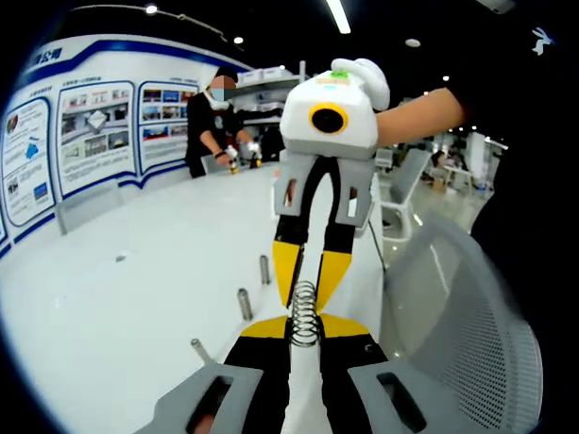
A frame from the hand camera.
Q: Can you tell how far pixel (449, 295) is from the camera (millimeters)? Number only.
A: 193
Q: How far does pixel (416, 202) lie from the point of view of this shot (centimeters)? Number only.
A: 293.9
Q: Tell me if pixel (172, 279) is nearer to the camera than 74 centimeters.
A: yes
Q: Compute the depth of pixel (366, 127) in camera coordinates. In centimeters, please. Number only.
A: 12.4
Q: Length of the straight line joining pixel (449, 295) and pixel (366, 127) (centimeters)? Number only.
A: 24.5
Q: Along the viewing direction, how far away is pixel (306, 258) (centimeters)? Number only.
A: 42.5
